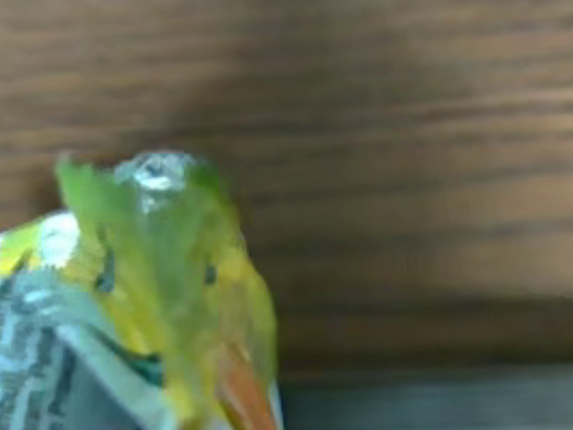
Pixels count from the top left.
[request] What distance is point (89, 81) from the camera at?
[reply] 15.4 centimeters
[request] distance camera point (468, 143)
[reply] 15.5 centimeters
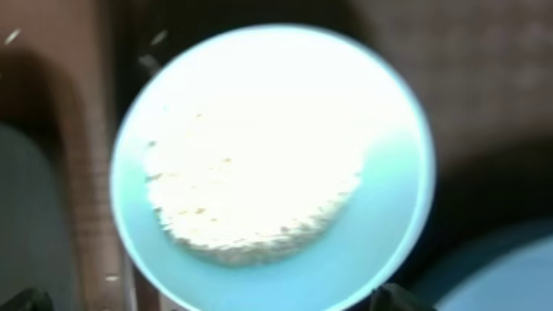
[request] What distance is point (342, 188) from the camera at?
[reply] 21.7 centimeters
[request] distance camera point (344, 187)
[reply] 21.7 centimeters
